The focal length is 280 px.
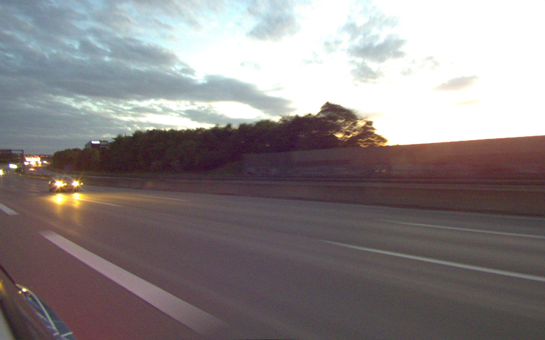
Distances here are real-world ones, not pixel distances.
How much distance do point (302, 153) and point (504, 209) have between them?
3315 cm

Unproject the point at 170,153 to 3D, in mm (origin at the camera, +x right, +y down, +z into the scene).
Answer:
(-26879, -4131, 77558)

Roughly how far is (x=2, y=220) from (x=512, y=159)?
36.8 metres

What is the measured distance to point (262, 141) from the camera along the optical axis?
6286cm

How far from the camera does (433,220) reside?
901cm

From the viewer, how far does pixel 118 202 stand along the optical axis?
55.3 ft

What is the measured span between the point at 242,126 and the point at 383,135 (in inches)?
1252

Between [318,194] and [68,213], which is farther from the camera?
[318,194]

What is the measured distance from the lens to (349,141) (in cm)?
4868

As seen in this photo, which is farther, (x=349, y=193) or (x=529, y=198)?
(x=349, y=193)

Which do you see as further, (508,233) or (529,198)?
(529,198)

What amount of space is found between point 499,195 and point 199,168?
6030cm

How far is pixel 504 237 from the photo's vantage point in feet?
21.4

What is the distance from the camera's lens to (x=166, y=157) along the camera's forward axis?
76900mm

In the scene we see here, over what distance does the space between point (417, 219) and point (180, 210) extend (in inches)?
361

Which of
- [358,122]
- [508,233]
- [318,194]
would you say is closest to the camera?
[508,233]

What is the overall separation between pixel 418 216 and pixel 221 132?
66740 millimetres

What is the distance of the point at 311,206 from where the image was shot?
44.0 ft

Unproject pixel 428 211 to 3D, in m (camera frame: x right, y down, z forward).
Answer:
(6.46, 1.65, 11.41)

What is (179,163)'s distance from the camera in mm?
74675

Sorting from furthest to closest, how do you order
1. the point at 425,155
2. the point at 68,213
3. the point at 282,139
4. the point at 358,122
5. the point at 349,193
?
the point at 282,139 → the point at 358,122 → the point at 425,155 → the point at 349,193 → the point at 68,213

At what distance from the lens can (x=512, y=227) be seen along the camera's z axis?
767 cm

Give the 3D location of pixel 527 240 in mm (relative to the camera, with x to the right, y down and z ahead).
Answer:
(5672, 1524, 6190)
